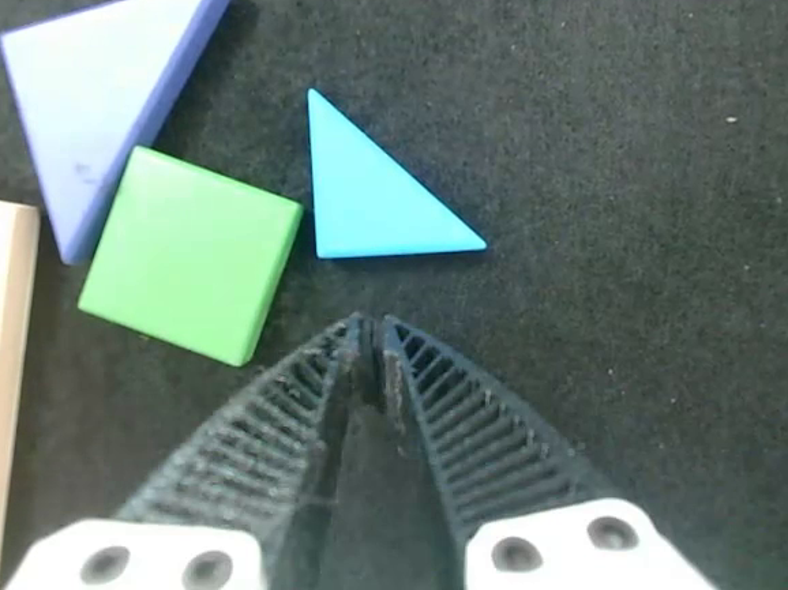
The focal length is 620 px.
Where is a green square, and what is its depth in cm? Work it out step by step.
Location: (192, 256)
Opposite edges: (104, 226), (276, 288)
Span in the image = sqrt((276 - 104)^2 + (288 - 226)^2) = 183 px
Actual span ≈ 3.8 cm
Depth = focal length * actual span / span in the image = 620 * 3.8 / 183 = 12.9 cm
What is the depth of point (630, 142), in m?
0.136
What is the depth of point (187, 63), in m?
0.131
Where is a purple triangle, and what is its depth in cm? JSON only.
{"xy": [111, 66], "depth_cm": 12.9}
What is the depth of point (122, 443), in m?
0.138
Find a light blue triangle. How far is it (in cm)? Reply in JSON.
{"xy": [370, 202], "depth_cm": 12.8}
